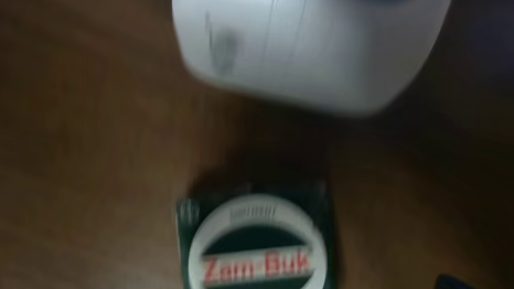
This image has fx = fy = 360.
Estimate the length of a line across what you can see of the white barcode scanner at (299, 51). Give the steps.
Actual size ~ 9.3 cm
Edges: (181, 51), (429, 51)
Size in pixels = 429 - 181 = 248 px
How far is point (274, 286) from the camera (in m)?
0.14
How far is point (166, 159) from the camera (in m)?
0.17
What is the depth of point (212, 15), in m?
0.12
